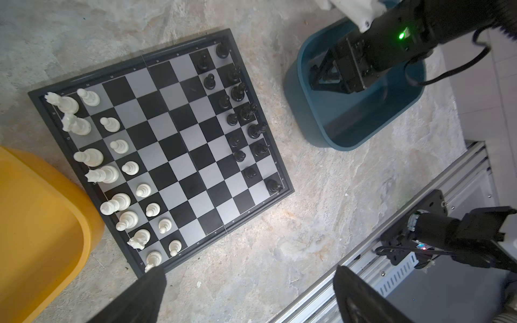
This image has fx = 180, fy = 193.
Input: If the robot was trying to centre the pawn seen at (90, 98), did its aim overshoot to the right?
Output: Yes.
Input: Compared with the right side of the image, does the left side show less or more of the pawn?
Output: More.
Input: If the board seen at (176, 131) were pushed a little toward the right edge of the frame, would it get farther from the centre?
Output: No.
